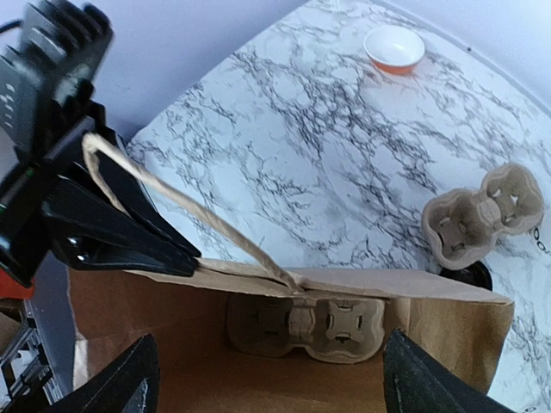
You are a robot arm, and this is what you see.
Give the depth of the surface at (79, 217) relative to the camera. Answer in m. 0.111
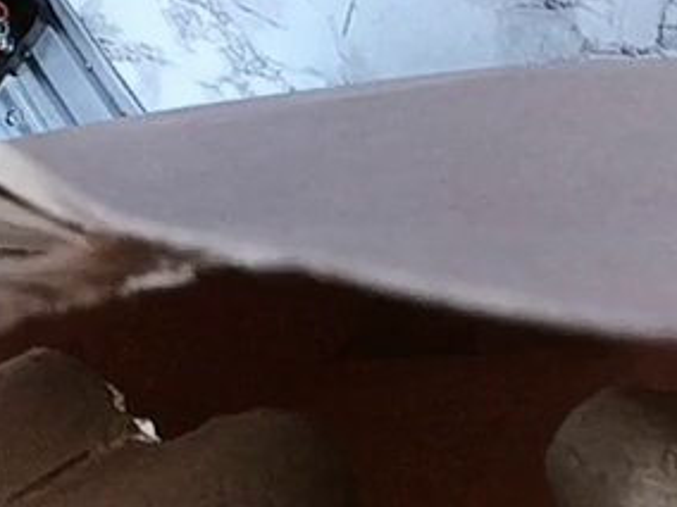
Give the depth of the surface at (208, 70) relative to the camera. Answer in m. 0.422
